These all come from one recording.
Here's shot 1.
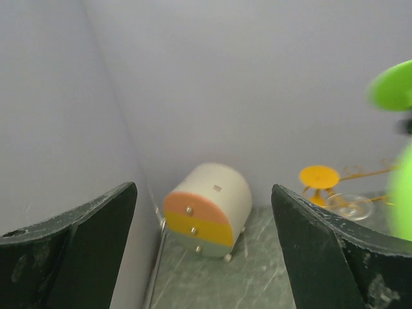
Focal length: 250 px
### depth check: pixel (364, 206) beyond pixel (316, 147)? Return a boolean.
false

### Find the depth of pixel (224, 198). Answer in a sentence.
Along the camera's viewing axis, pixel (224, 198) is 687 millimetres out.

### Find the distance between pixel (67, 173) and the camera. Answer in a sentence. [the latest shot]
The depth of pixel (67, 173) is 493 millimetres.

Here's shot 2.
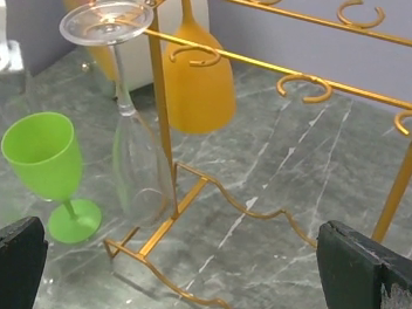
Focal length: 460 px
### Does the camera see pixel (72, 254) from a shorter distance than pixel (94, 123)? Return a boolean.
true

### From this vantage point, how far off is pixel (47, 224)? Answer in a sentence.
The range from the camera to pixel (47, 224) is 636 millimetres.

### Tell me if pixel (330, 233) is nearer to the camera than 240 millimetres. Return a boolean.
true

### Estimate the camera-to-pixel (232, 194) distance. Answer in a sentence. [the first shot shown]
The camera is separated from pixel (232, 194) by 715 millimetres.

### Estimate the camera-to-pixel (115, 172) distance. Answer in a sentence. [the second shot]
Pixel (115, 172) has a depth from the camera of 440 millimetres.

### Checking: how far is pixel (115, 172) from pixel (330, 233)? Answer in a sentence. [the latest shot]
distance from pixel (115, 172) to pixel (330, 233) is roughly 331 millimetres

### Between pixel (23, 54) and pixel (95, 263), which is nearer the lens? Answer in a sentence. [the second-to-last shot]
Between pixel (95, 263) and pixel (23, 54), the one more in the foreground is pixel (95, 263).

